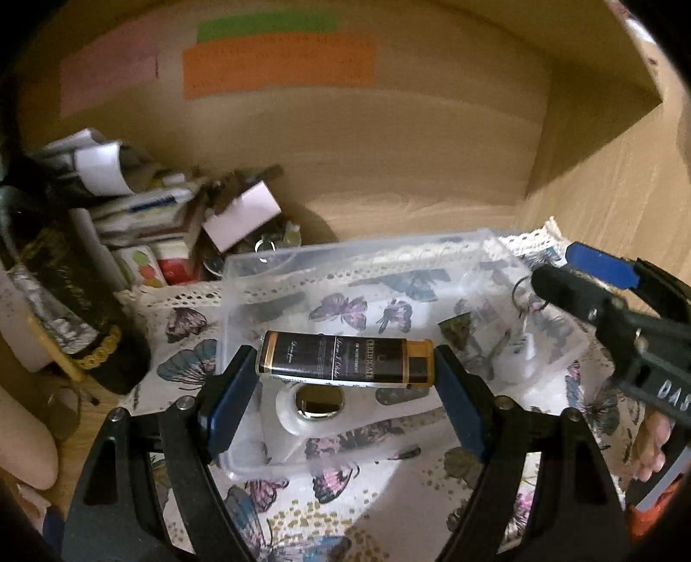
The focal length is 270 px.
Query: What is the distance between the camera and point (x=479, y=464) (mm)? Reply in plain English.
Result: That's 144 mm.
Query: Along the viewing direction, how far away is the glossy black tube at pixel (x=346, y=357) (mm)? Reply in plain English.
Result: Roughly 108 mm.
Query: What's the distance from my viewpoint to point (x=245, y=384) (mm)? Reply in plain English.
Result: Maybe 92 mm.
